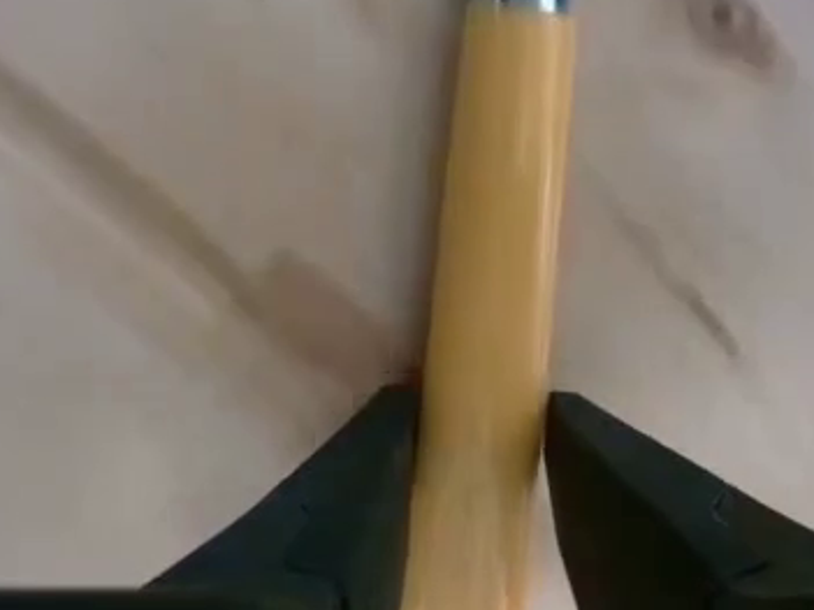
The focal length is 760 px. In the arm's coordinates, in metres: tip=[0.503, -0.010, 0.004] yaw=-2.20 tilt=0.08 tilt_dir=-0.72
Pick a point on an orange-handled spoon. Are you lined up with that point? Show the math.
Orange-handled spoon: pixel (495, 240)
Spot straight below the gripper: (494, 429)
Error right in the picture ~ -0.001 m
Error up in the picture ~ 0.029 m
Picture right, in the arm's axes = (cos(yaw), sin(yaw)) = (cos(-2.20), sin(-2.20)) = (-0.589, -0.808)
Picture up, in the arm's axes = (-sin(yaw), cos(yaw)) = (0.808, -0.589)
Move = error right * picture right + error up * picture up = -0.001 * (-0.589, -0.808) + 0.029 * (0.808, -0.589) = (0.024, -0.016) m
Target = tip + move = (0.503, -0.010) + (0.024, -0.016) = (0.527, -0.026) m
Length of the move = sqrt(0.024**2 + (-0.016)**2) = 0.029 m
Lined up (within 0.02 m)? 0.029 >= 0.02, so no
